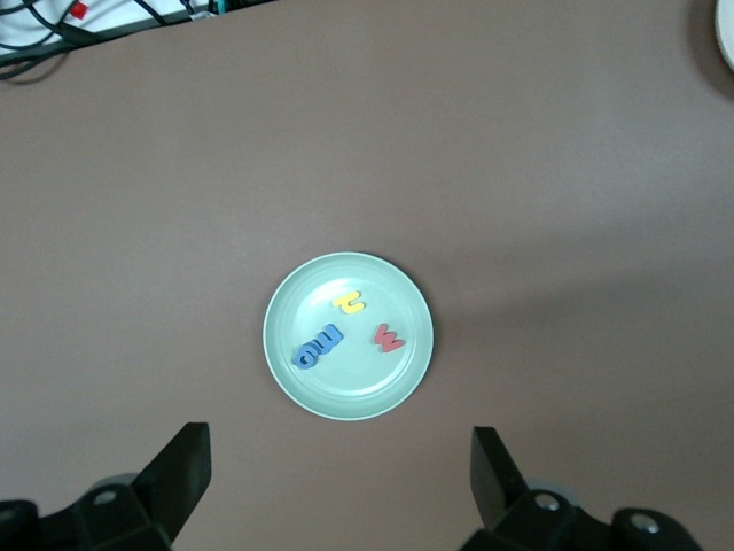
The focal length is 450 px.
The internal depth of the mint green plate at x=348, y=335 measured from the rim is 1.9 cm.
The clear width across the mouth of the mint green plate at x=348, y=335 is 18.9 cm.
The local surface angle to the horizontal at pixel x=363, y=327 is 0 degrees.
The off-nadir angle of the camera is 4 degrees.
